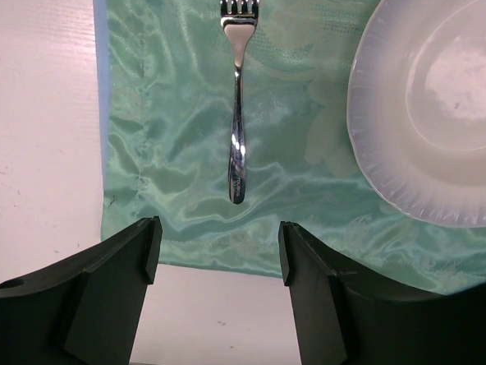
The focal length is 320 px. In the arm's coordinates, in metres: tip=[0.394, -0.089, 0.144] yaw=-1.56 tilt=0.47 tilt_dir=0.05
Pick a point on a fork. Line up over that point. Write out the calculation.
Fork: at (239, 13)
Going straight down, the gripper lands at: (227, 151)
Error right in the image ≈ 0.008 m
Error up in the image ≈ 0.099 m
Image right, in the arm's axes = (cos(yaw), sin(yaw)) = (cos(-1.56), sin(-1.56)) = (0.011, -1.000)
Image up, in the arm's axes = (-sin(yaw), cos(yaw)) = (1.000, 0.011)
Move = error right * image right + error up * image up = 0.008 * (0.011, -1.000) + 0.099 * (1.000, 0.011) = (0.099, -0.007) m
New position = tip + move = (0.394, -0.089) + (0.099, -0.007) = (0.493, -0.096) m
Length of the move = sqrt(0.099^2 + (-0.007)^2) = 0.099 m
Lined up to begin with (within 0.02 m)? 0.099 >= 0.02, so no
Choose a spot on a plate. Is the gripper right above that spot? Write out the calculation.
Plate: at (421, 94)
Going straight down, the gripper lands at: (227, 151)
Error right in the image ≈ 0.141 m
Error up in the image ≈ 0.047 m
Image right, in the arm's axes = (cos(yaw), sin(yaw)) = (cos(-1.56), sin(-1.56)) = (0.011, -1.000)
Image up, in the arm's axes = (-sin(yaw), cos(yaw)) = (1.000, 0.011)
Move = error right * image right + error up * image up = 0.141 * (0.011, -1.000) + 0.047 * (1.000, 0.011) = (0.049, -0.140) m
New position = tip + move = (0.394, -0.089) + (0.049, -0.140) = (0.443, -0.229) m
Length of the move = sqrt(0.049^2 + (-0.140)^2) = 0.148 m
Lined up (within 0.02 m)? 0.148 >= 0.02, so no
